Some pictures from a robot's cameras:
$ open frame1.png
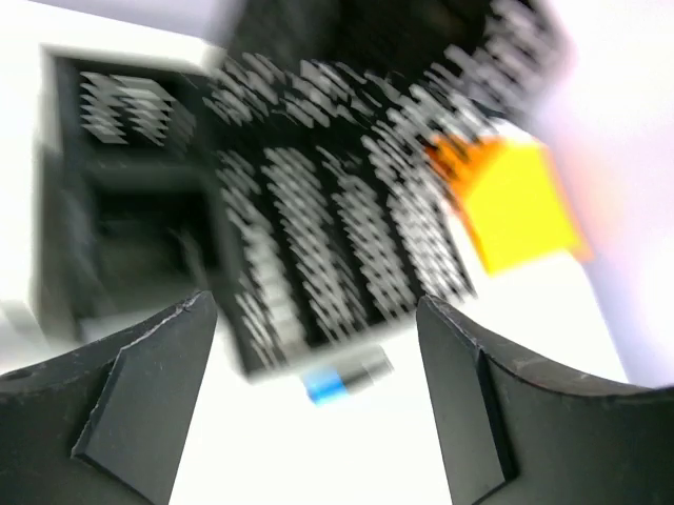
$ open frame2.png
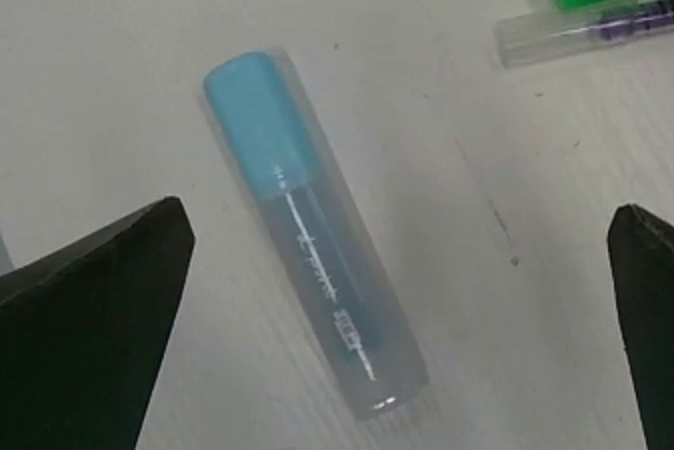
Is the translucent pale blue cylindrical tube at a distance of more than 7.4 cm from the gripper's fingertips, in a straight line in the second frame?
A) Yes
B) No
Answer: A
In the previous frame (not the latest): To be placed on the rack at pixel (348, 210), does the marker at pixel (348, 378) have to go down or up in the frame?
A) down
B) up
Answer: B
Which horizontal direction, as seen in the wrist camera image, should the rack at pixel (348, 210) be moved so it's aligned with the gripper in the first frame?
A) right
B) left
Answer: B
